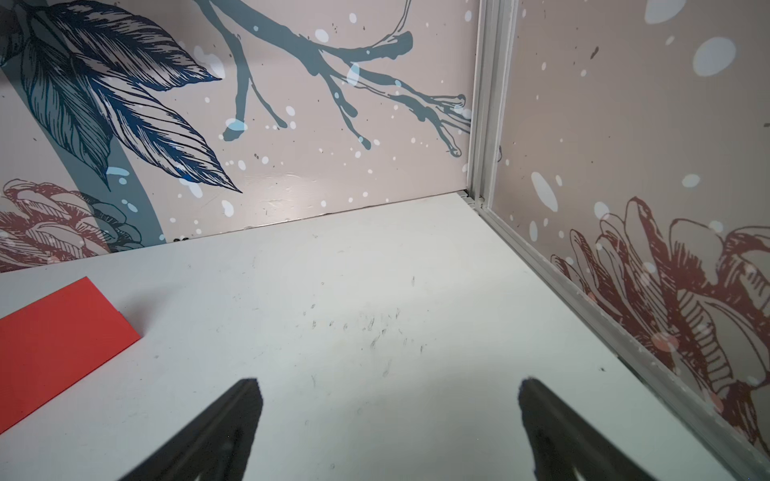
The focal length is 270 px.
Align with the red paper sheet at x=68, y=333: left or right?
Left
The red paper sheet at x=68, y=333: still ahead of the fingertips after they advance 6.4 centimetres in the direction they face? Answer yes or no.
Yes
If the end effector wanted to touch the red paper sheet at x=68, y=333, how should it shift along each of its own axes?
29.5 centimetres to the left, 9.7 centimetres down, 12.1 centimetres forward
